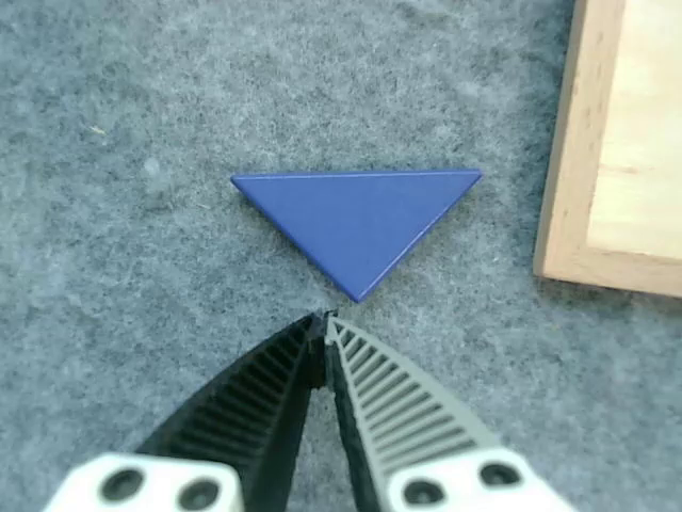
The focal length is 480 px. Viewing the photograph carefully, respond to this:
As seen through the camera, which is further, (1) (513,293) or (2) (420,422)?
(1) (513,293)

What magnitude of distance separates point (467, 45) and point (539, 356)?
0.083 metres

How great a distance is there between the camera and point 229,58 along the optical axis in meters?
0.130

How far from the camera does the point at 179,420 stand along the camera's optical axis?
89 mm

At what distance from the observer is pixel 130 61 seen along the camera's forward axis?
13.1 centimetres

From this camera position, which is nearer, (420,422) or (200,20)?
(420,422)

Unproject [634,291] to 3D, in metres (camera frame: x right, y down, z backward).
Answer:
(0.075, 0.009, -0.123)

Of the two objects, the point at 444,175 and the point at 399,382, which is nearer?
the point at 399,382

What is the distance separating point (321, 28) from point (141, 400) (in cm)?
11.0

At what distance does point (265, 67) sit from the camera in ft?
0.425

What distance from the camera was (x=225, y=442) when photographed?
0.086 metres

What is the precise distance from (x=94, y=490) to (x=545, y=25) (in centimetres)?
14.1

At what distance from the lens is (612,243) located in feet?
0.380

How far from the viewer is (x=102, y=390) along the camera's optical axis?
129 mm

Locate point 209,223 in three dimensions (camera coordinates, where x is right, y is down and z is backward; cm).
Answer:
(-3.5, -0.9, -12.9)

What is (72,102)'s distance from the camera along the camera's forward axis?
13.2 centimetres

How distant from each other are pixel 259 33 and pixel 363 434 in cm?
10.5

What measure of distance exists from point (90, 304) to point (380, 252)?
0.261 ft

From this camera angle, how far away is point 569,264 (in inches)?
4.57

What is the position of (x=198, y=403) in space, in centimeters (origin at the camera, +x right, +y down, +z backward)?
(-2.7, 2.9, -9.4)

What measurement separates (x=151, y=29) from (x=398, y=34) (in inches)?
2.62
